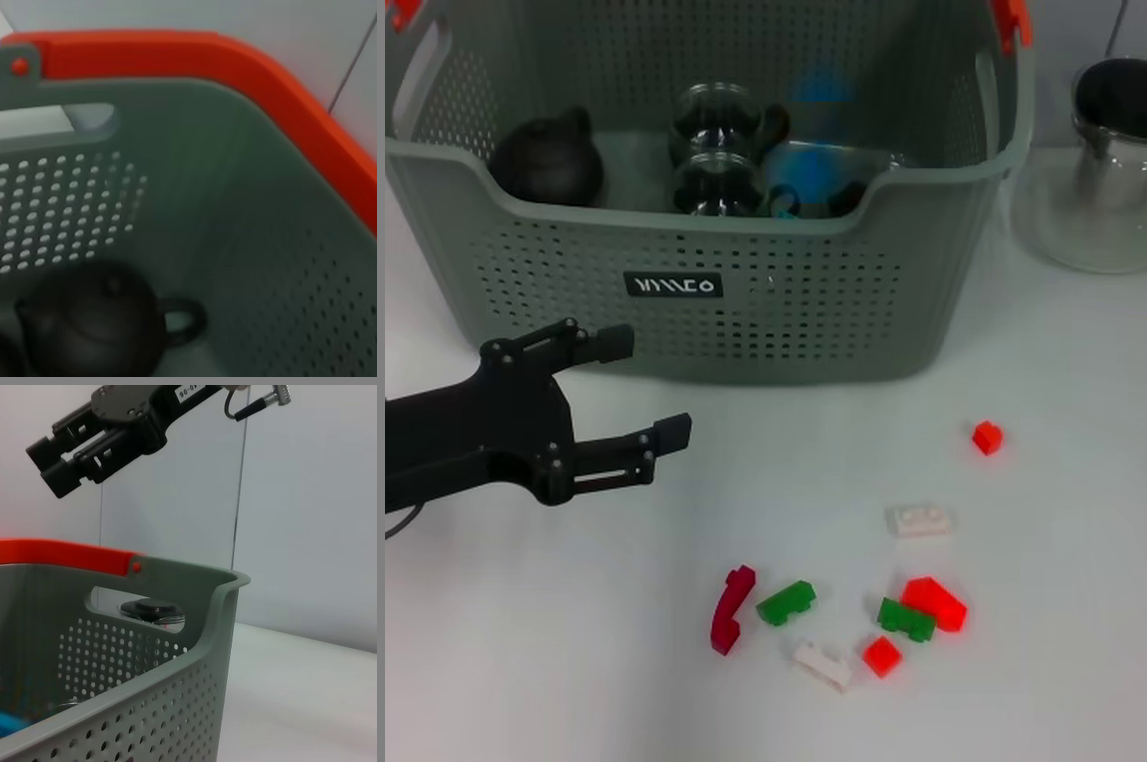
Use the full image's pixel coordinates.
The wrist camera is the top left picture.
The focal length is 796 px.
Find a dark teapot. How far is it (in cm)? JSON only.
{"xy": [106, 330], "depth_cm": 42.3}
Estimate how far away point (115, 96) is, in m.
0.397
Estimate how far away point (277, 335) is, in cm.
43.3
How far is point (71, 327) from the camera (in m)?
0.420
